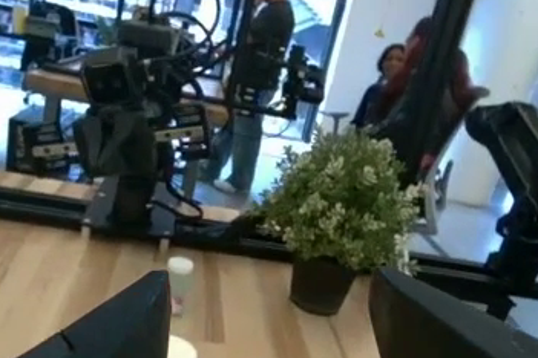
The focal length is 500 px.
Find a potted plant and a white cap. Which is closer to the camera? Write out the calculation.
Potted plant: at (336, 208), depth ≈ 50.6 cm
White cap: at (183, 355), depth ≈ 37.5 cm
Compare the depths: 37.5 < 50.6
Closer: white cap
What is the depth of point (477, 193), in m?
4.34
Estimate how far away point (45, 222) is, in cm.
68.7
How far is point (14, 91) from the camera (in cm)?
384.9
